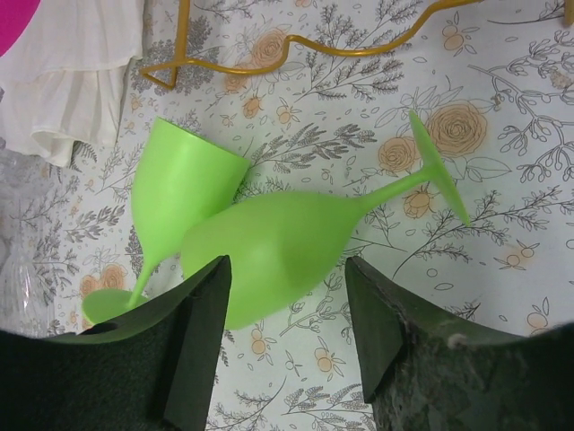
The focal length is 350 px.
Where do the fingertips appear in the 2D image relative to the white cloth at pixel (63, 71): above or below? In the 2D image, the fingertips are below the white cloth at pixel (63, 71).
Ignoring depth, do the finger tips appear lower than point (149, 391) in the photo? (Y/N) N.
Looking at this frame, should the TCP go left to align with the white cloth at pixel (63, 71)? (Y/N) Y
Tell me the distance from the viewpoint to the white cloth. Looks like 39.8 cm.
